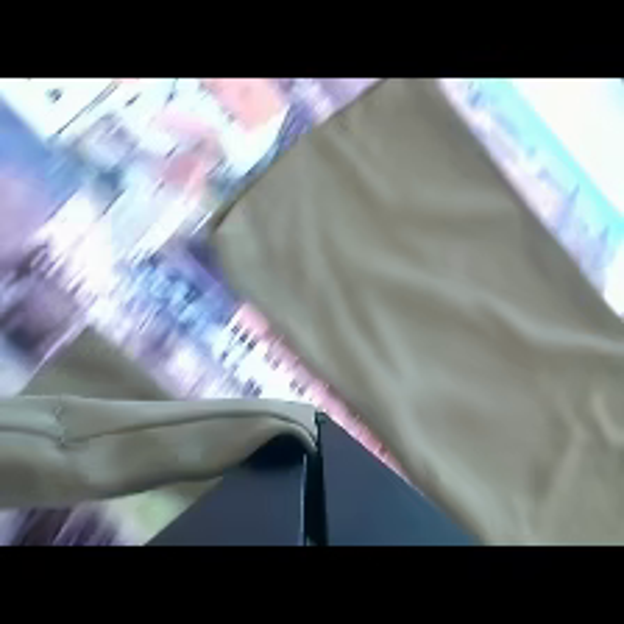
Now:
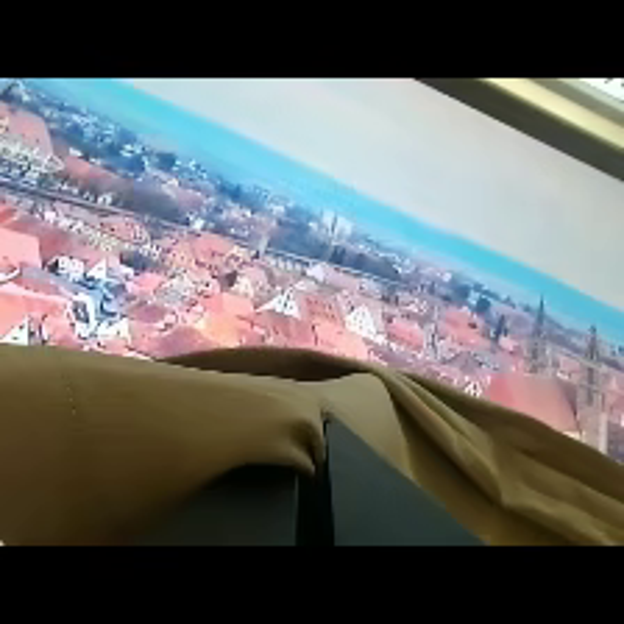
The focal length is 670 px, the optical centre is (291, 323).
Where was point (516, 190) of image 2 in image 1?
out of view
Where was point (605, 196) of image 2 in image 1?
out of view
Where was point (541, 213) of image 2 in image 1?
out of view
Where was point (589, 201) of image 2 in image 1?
out of view
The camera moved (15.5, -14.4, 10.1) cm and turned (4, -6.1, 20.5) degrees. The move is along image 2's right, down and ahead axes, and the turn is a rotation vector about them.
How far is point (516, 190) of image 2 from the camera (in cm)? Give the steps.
Match in image 1: out of view, so can't triangulate
Depth by eye ≈ 56.5 cm
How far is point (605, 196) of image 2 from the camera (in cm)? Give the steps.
Match in image 1: out of view, so can't triangulate
Depth by eye ≈ 59.6 cm
